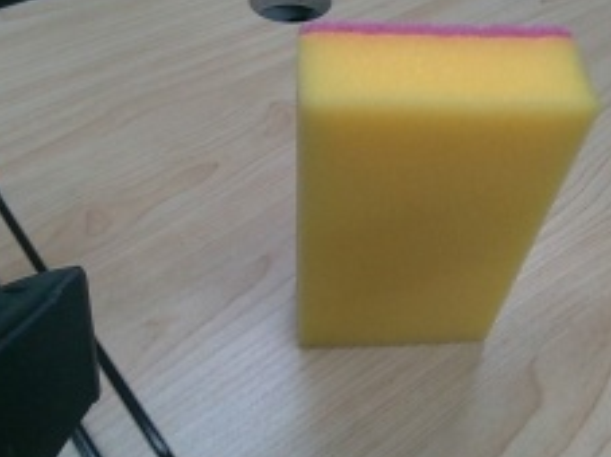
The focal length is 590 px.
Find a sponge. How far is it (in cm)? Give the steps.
Pixel: (437, 189)
Edges: (301, 183), (559, 186)
Size in pixels = √((559 − 301)² + (186 − 183)²) = 258 px
Real size ≈ 6.6 cm
Distance = focal length × real size / size in pixels = 590 × 6.6 / 258 = 15.1 cm
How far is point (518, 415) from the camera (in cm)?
20.0
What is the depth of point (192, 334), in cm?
21.3
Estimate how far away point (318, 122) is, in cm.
12.9
